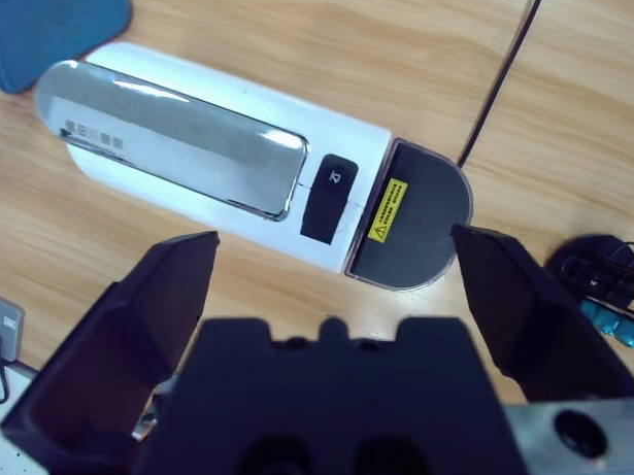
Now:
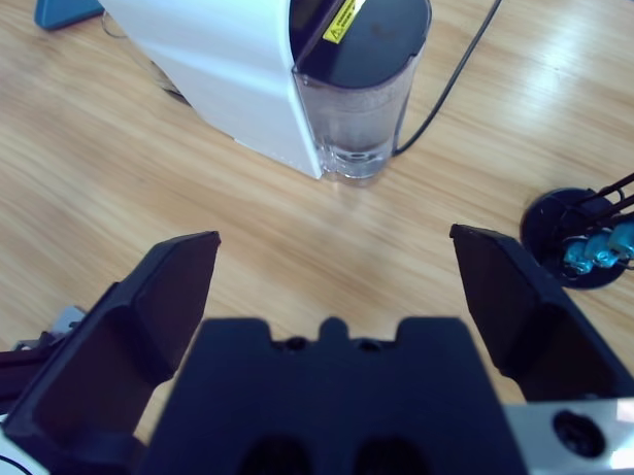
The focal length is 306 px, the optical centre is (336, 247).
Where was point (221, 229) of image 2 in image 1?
[273, 298]
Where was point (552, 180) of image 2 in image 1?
[575, 225]
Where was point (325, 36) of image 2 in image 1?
[370, 235]
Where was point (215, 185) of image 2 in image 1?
[257, 259]
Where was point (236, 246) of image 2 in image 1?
[290, 312]
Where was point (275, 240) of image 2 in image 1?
[322, 304]
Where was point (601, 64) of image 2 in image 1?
out of view
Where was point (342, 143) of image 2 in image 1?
hidden
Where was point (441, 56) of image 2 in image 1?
[466, 88]
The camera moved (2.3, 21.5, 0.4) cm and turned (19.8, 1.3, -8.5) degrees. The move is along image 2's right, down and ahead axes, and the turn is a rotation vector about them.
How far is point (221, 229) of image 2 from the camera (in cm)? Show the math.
In image 1: (273, 298)
Lens distortion: small
With the camera's turn undone = (273, 298) rotated by (-19.8, -1.3, 8.5) degrees = (241, 406)
Disparity in y = 406 − 229 = 177 px
Pixels from centre = 406 − 247 = 159 px
Depth = (focal length × move down − pixels from centre × move ahead) / disparity = (306 × 21.5 − 159 × 0.4) / 177 = (6579 − 63.6) / 177 = 6515.4 / 177 = 36.8 cm
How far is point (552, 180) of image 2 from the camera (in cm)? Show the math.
In image 1: (575, 225)
Lens distortion: small
With the camera's turn undone = (575, 225) rotated by (-19.8, -1.3, 8.5) degrees = (570, 369)
Disparity in y = 369 − 180 = 189 px
Pixels from centre = 369 − 247 = 122 px
Depth = (focal length × move down − pixels from centre × move ahead) / disparity = (306 × 21.5 − 122 × 0.4) / 189 = (6579 − 48.8) / 189 = 6530.2 / 189 = 34.6 cm
